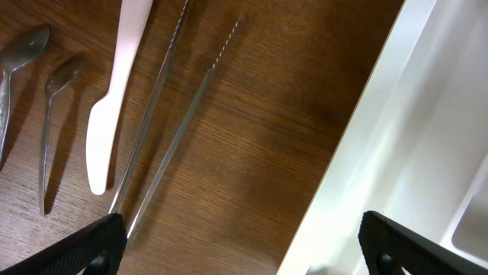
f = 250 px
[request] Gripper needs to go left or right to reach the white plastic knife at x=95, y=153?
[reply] left
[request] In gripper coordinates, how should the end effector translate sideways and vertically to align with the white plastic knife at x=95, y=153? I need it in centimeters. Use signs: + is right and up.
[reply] (-11.9, -2.6)
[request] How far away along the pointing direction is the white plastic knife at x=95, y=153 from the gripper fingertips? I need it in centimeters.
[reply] 10.1
